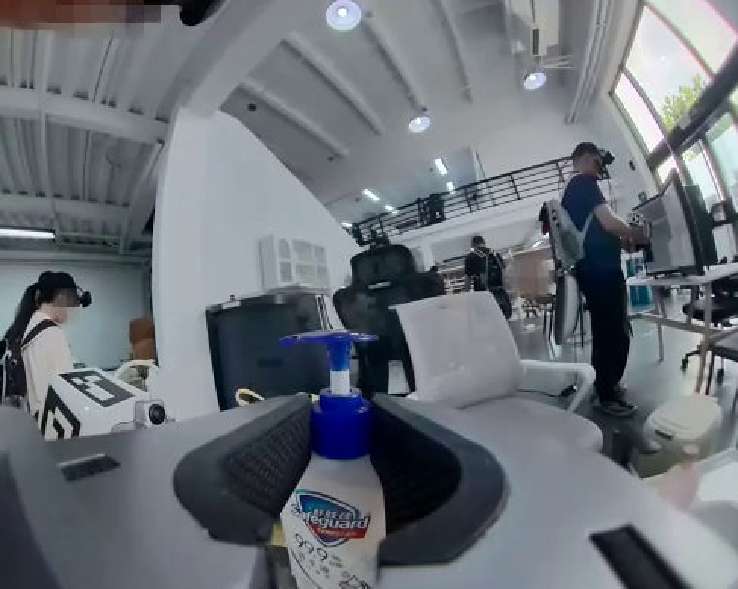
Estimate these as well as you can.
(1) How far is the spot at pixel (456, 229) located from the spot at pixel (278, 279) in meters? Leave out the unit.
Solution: 4.58
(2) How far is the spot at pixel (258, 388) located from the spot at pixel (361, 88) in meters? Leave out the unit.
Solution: 6.29
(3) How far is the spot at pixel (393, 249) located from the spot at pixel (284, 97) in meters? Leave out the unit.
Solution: 5.67
